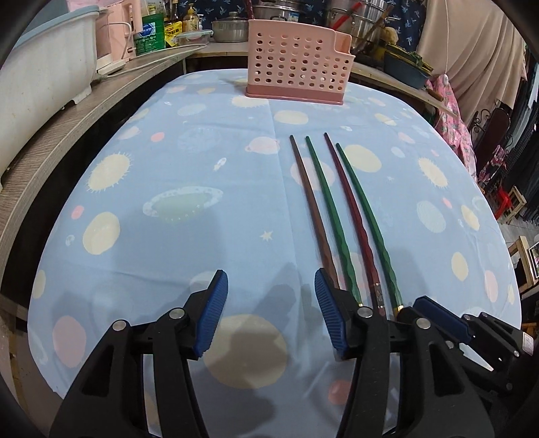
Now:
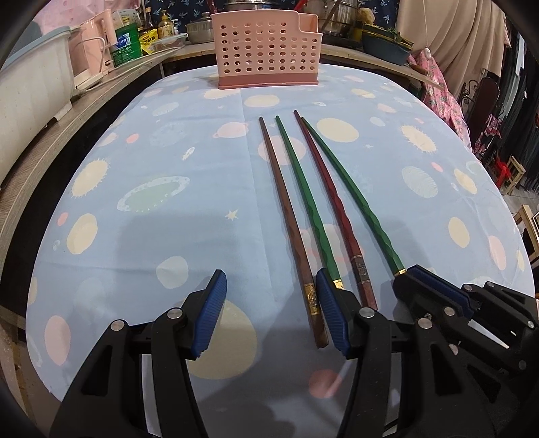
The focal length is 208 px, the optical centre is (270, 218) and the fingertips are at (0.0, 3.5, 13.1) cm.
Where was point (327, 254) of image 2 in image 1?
[352, 280]
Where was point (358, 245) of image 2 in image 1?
[378, 275]
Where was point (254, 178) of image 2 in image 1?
[288, 201]
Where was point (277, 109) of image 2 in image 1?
[307, 129]
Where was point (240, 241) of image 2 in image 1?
[275, 263]
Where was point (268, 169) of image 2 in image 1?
[302, 194]
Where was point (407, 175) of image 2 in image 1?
[421, 210]
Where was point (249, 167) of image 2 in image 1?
[282, 189]
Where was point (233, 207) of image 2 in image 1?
[268, 228]
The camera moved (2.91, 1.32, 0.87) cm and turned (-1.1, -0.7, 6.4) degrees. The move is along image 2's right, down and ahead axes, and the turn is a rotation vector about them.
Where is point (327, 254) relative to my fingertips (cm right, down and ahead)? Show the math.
In image 1: (352, 280)
Lens distortion: too large to triangulate
Depth ~ 13.3 cm
Right of the camera ~ 3.8 cm
Down from the camera ~ 2.4 cm
Offset = (right, down, depth) - fingertips = (3.8, 2.4, 13.3) - (0.0, 3.5, 13.1) = (3.8, -1.1, 0.2) cm
Between the fingers? maybe
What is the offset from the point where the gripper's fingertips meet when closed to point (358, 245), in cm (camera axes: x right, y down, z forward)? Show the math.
In image 1: (378, 275)
Lens distortion: too large to triangulate
Depth ~ 13.5 cm
Right of the camera ~ 6.2 cm
Down from the camera ~ 1.9 cm
Offset = (right, down, depth) - fingertips = (6.2, 1.9, 13.5) - (0.0, 3.5, 13.1) = (6.2, -1.6, 0.4) cm
Between the fingers? no
